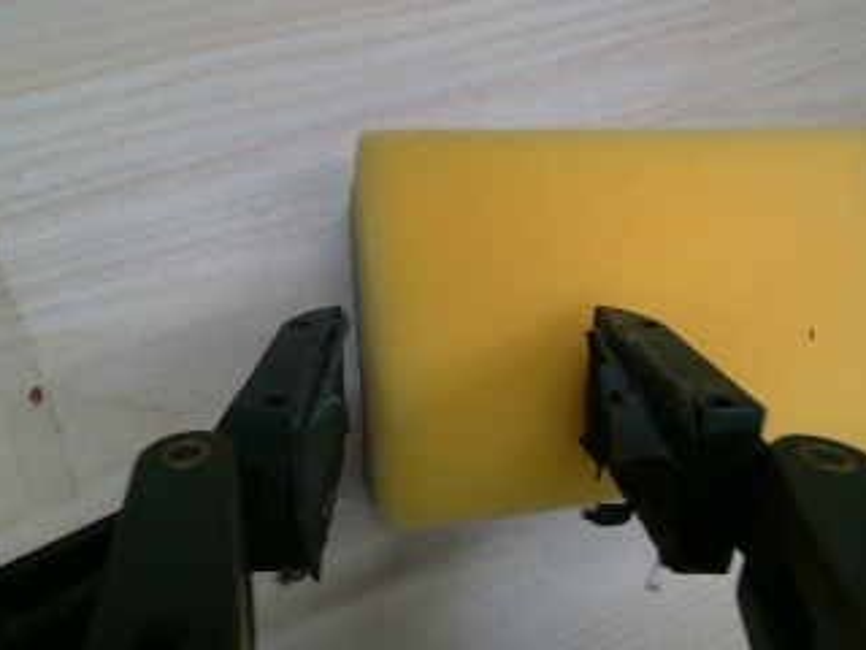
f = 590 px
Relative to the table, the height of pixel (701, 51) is 0.0 centimeters.
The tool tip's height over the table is 2.6 centimeters.
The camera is 13.7 centimeters above the table.
